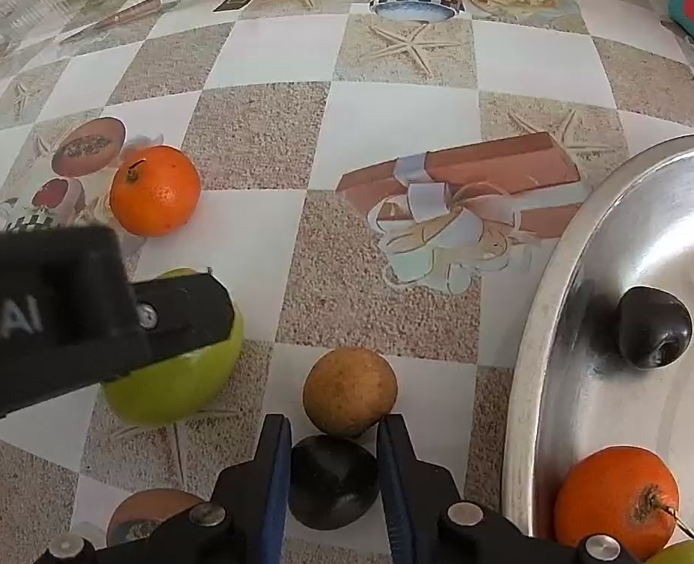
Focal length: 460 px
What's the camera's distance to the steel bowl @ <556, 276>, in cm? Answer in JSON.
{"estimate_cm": 11.2}
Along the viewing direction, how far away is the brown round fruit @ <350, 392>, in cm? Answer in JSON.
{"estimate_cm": 11.7}
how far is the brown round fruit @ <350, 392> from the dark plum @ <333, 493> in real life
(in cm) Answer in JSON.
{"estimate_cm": 2.7}
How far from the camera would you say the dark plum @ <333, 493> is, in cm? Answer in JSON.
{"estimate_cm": 11.0}
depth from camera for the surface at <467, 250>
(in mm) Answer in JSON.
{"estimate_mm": 152}
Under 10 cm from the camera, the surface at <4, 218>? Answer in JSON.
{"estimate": false}
